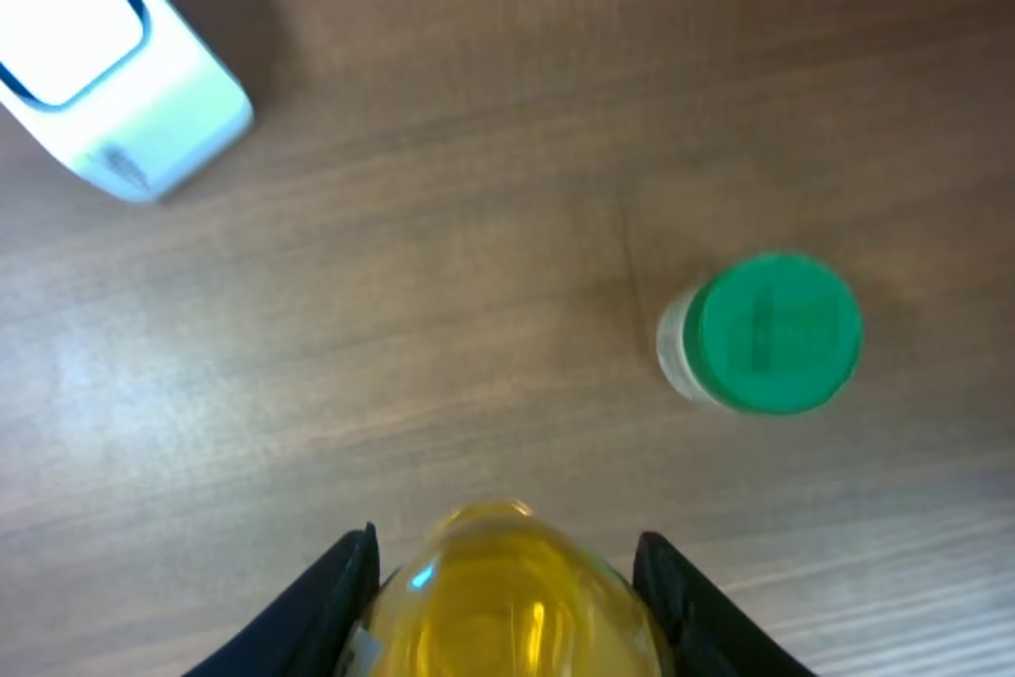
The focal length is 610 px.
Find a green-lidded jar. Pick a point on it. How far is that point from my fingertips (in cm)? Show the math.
Where the fingertips would meet: at (503, 561), depth ≈ 9.5 cm
Green-lidded jar: at (760, 331), depth ≈ 24.2 cm
Forward = object depth − fingertip depth = 24.2 − 9.5 = 14.7 cm
Right of the fingertips ≈ 10.2 cm
Down from the fingertips ≈ -3.7 cm
Straight-line distance = √(forward² + right² + down²) = √(14.7² + 10.2² + (-3.7)²) = 18.3 cm
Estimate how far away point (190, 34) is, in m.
0.288
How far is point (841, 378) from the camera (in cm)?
23.8
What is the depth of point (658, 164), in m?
0.333
